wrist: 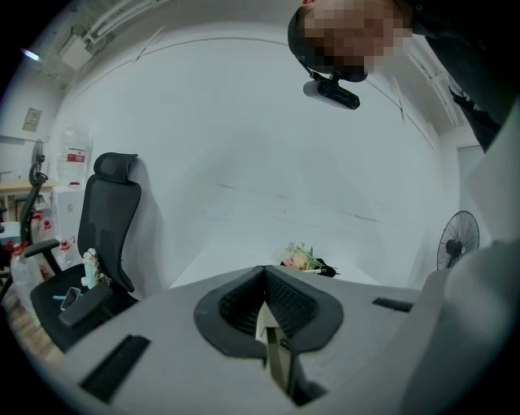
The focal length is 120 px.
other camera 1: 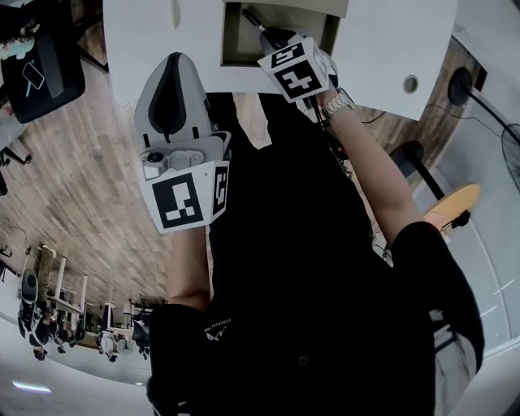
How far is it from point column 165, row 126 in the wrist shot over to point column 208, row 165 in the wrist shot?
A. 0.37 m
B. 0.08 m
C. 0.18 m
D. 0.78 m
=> A. 0.37 m
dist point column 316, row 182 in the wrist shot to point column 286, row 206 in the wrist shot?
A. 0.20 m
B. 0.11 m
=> A. 0.20 m
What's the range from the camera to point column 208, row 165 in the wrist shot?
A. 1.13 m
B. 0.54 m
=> B. 0.54 m
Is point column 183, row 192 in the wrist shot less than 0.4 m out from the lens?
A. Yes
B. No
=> B. No
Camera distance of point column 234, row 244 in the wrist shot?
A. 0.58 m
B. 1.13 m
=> A. 0.58 m
